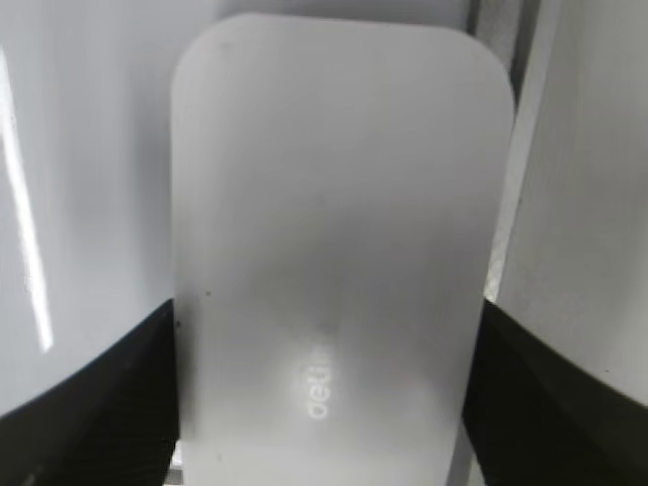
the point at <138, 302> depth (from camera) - 15 centimeters
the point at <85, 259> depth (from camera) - 14 centimeters
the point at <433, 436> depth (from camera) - 10 centimeters
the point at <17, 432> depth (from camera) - 7 centimeters
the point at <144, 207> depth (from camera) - 13 centimeters
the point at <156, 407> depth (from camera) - 9 centimeters
